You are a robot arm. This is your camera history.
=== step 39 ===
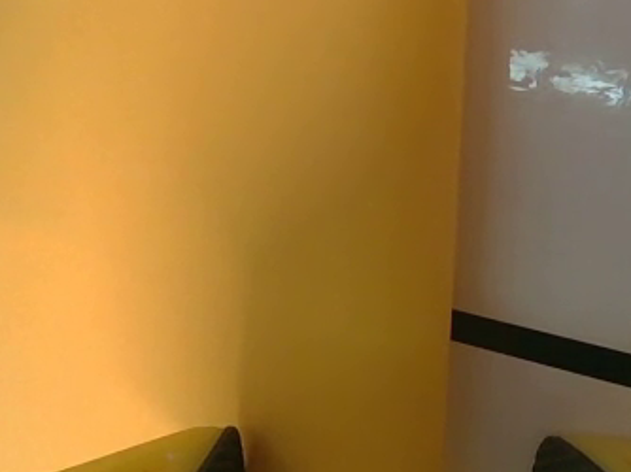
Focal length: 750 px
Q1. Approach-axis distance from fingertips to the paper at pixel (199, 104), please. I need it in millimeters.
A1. Around 17 mm.

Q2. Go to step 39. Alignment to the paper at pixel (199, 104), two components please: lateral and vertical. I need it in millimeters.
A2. Left 24 mm, then up 41 mm.

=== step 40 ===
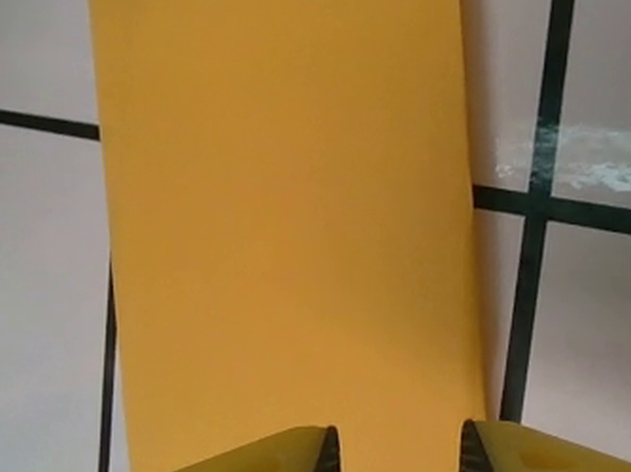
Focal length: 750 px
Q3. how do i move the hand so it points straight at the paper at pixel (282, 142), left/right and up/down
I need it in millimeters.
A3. Left 23 mm, then up 14 mm.

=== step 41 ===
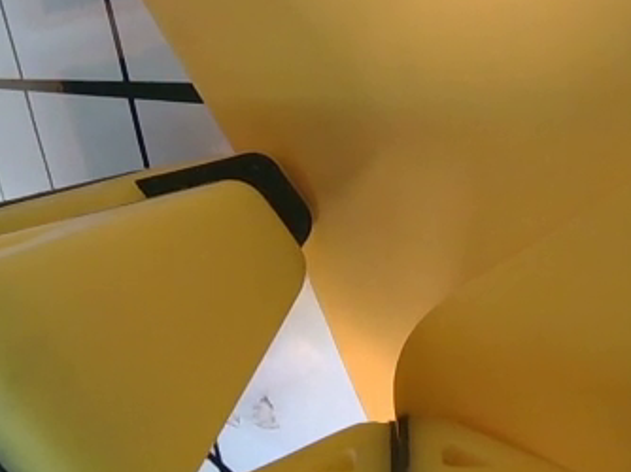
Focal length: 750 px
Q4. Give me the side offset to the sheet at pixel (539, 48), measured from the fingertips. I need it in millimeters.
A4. Right 13 mm.

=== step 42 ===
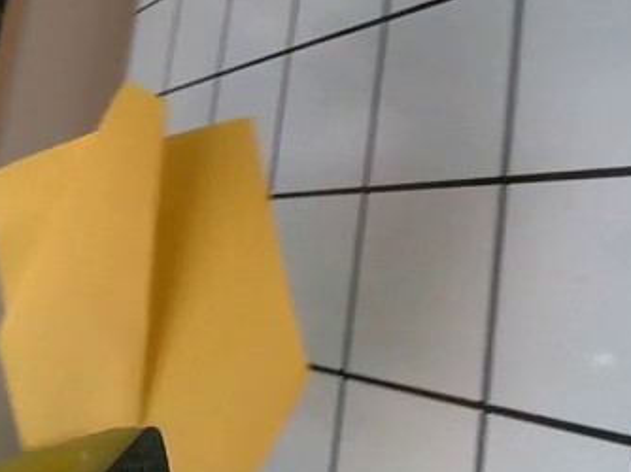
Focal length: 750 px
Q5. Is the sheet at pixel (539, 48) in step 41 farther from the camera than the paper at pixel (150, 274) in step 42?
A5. No.

